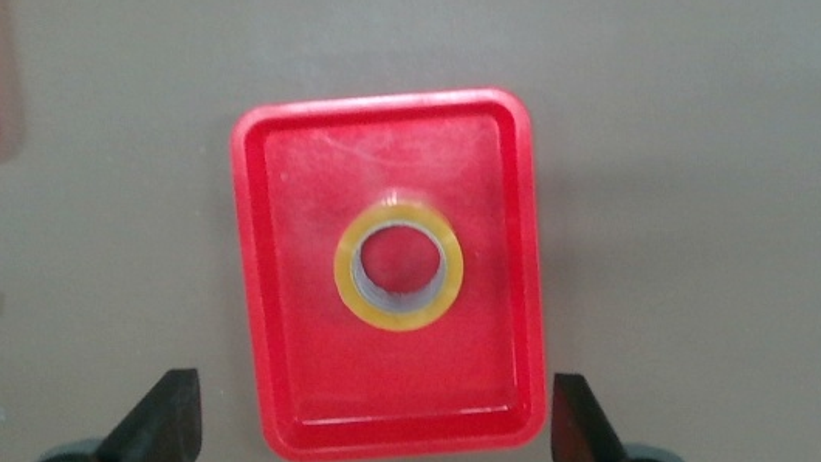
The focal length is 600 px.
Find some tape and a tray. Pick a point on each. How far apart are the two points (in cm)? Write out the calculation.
Tape: pixel (398, 321), depth ≈ 52.2 cm
Tray: pixel (310, 383), depth ≈ 57.9 cm
Difference across the image ≈ 11.5 cm
Depth difference = 57.9 - 52.2 = 5.7 cm
Straight-line distance = √(difference across the image² + depth difference²) = √(11.5² + 5.7²) = 12.8 cm
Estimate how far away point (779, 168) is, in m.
0.558
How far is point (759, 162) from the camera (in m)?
0.557
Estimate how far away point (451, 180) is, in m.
0.559
